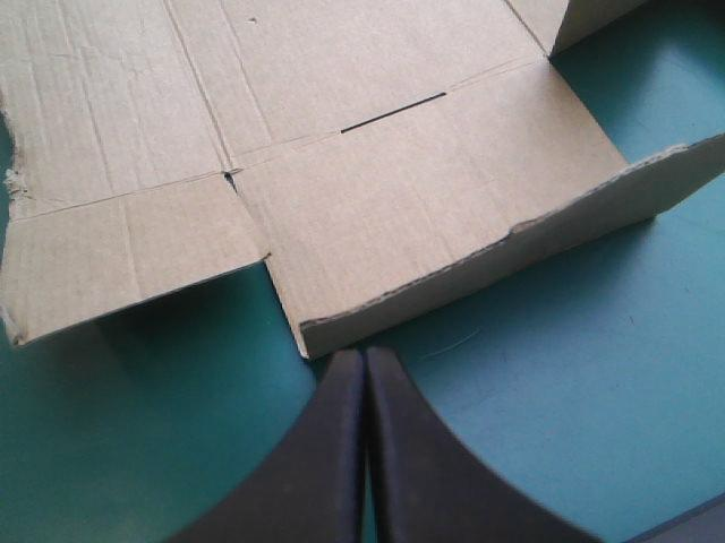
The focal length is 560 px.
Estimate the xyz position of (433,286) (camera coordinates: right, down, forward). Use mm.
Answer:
(28, 16, 208)

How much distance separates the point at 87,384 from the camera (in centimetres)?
23.3

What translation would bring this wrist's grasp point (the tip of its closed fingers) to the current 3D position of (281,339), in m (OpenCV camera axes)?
(-0.034, 0.010, 0.118)

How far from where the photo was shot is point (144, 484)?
217mm

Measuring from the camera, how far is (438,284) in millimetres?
208

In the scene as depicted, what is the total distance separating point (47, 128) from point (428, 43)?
200mm

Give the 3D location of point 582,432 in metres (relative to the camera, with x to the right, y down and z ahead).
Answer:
(0.088, 0.074, 0.221)

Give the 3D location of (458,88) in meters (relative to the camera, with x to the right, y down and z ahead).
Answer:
(0.052, -0.080, 0.290)

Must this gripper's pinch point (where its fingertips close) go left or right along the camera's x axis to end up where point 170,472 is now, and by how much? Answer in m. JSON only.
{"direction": "left", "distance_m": 0.074}

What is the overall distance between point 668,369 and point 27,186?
0.291 meters

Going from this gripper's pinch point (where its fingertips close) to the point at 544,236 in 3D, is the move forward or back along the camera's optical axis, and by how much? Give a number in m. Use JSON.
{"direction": "forward", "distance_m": 0.090}

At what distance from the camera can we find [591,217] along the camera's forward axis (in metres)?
0.214

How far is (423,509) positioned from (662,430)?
0.197m

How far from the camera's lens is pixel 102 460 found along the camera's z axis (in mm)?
221

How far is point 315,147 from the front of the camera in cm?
27.7

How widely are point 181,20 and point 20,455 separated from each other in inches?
9.04

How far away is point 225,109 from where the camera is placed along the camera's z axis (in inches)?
11.34

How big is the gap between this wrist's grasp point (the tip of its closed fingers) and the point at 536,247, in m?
0.125

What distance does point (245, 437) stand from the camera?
22.3 cm

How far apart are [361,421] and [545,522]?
0.040 meters

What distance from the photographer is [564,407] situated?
225 millimetres

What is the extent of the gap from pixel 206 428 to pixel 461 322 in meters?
0.113

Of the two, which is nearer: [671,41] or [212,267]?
[212,267]
